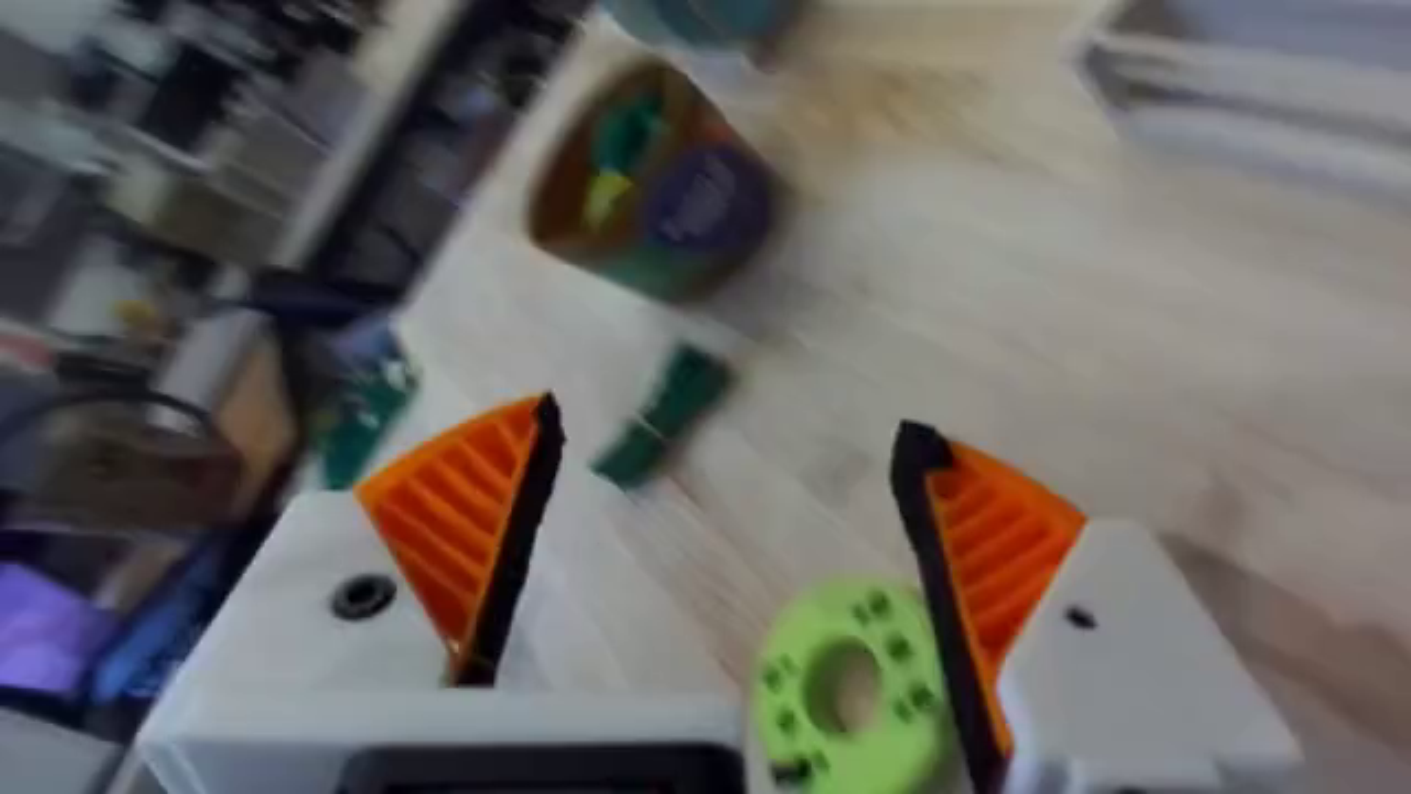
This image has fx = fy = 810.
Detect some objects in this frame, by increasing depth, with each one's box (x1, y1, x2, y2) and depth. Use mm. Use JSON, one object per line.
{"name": "green and yellow object", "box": [752, 580, 952, 794], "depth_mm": 281}
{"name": "dark green cable bundle", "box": [593, 344, 732, 490], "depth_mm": 452}
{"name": "teal container", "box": [527, 60, 778, 302], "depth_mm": 458}
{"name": "purple object", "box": [644, 143, 772, 254], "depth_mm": 461}
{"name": "purple object", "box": [0, 565, 117, 693], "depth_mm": 1543}

